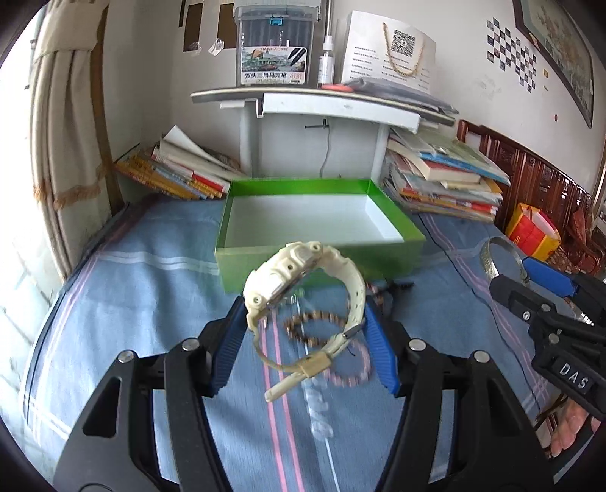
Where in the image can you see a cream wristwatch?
(299, 280)

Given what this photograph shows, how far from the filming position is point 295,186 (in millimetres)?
430

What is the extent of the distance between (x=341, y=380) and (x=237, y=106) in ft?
1.251

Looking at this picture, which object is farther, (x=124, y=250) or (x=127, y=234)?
(x=127, y=234)

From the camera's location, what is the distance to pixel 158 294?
269 millimetres

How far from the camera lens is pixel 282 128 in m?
0.561

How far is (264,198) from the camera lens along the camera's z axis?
43.1 cm

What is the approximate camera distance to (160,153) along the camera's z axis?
356 mm

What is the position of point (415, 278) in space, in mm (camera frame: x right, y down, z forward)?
(175, 60, 330)

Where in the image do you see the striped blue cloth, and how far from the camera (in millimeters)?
(152, 303), 254 millimeters

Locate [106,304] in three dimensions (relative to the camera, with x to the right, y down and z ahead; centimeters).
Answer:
(-28.2, 9.3, 23.6)

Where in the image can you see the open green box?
[341,254]

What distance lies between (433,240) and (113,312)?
0.562 m

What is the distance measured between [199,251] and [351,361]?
27.6cm

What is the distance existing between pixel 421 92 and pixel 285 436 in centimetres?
55.1

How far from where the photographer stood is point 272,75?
35.6 cm

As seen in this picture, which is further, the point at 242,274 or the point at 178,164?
the point at 178,164

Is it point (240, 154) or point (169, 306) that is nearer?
point (169, 306)

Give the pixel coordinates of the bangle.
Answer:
[500,254]

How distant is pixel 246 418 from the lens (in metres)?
0.165

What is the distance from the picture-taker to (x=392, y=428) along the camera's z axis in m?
0.157
